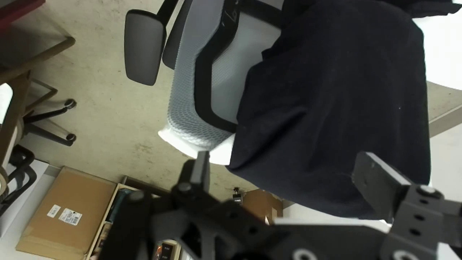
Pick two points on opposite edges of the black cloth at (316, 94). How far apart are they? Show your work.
Real size: about 16.9 cm
Edge pixels: (245, 82), (427, 114)
Apparent size = sqrt((427 - 245)^2 + (114 - 82)^2) = 185 px
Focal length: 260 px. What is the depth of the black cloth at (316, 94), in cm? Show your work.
Distance from the camera = focal length * real size / apparent size = 260 * 16.9 / 185 = 23.8 cm
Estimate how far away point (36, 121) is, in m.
2.21
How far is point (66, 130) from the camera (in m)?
2.28
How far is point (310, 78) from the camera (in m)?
0.22
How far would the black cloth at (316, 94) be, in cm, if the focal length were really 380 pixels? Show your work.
Distance from the camera = focal length * real size / apparent size = 380 * 16.9 / 185 = 34.7 cm
